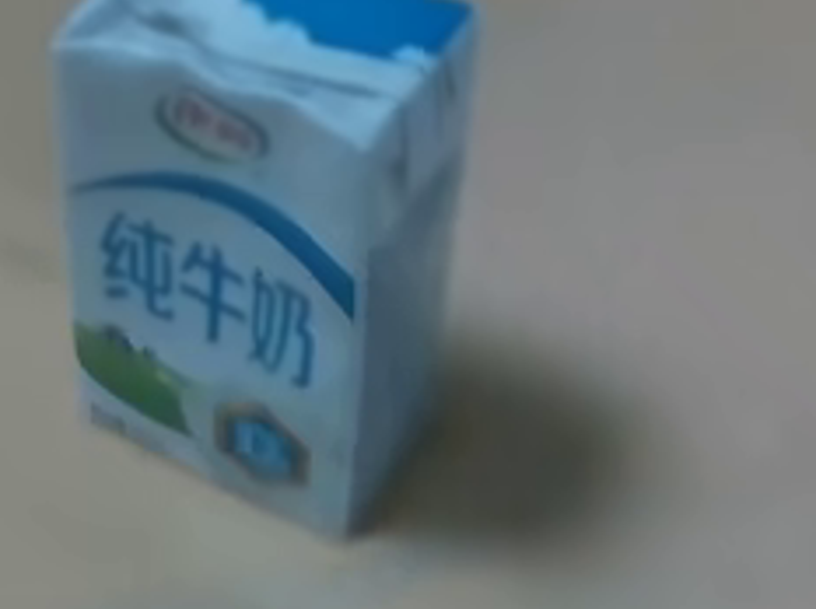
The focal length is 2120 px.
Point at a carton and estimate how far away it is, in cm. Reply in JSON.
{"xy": [257, 85], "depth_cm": 34.3}
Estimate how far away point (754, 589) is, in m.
0.42
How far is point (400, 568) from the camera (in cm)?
42.0
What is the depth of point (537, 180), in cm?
47.6
